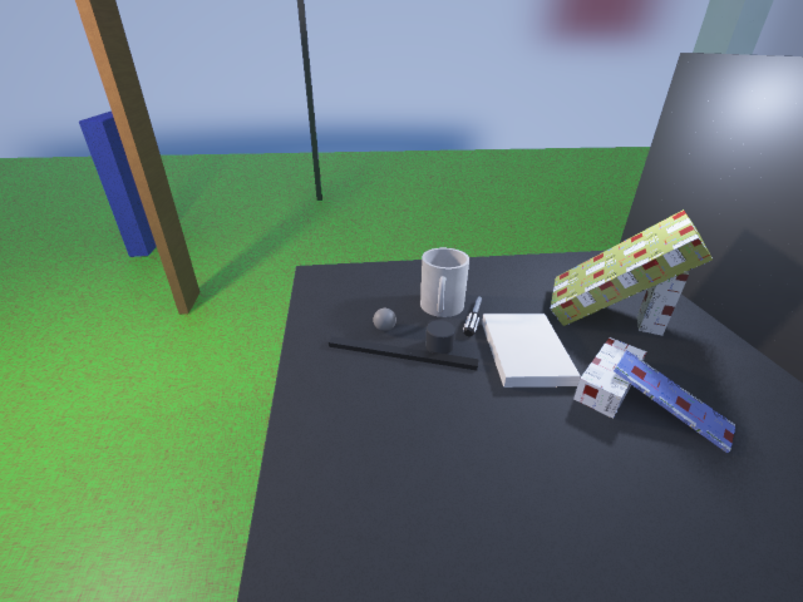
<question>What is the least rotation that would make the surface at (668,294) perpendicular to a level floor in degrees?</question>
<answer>around 0°</answer>
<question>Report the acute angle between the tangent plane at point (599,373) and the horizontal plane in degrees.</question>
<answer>around 0°</answer>
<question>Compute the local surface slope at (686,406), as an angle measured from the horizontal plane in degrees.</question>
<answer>around 17°</answer>
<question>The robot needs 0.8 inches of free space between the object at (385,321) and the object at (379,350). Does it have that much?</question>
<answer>yes</answer>
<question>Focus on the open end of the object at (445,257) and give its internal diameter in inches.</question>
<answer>around 3.0 inches</answer>
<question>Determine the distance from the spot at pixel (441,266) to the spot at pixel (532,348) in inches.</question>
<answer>around 9.4 inches</answer>
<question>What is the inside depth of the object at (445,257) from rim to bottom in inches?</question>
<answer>around 3.9 inches</answer>
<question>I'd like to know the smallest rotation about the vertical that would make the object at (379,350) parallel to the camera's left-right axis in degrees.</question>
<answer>around 13°</answer>
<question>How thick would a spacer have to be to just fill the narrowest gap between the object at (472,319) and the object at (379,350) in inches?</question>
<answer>around 2.5 inches</answer>
